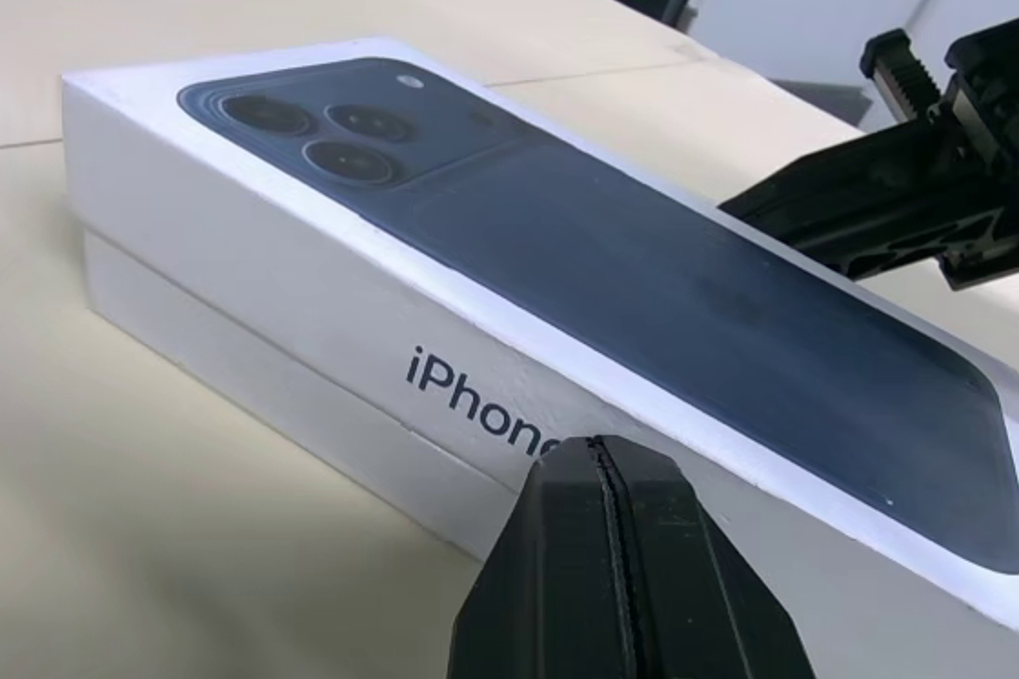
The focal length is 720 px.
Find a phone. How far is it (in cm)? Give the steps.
Location: (666, 304)
Opposite edges: (281, 71), (1017, 488)
Span in pixels = sqrt((1017 - 281)^2 + (488 - 71)^2) = 846 px
Actual span ≈ 16.2 cm
Distance = focal length * actual span / span in pixels = 720 * 16.2 / 846 = 13.8 cm
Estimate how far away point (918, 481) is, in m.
0.111
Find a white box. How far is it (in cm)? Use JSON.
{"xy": [914, 550], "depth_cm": 9.7}
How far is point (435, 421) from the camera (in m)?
0.117
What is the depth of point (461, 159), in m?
0.147
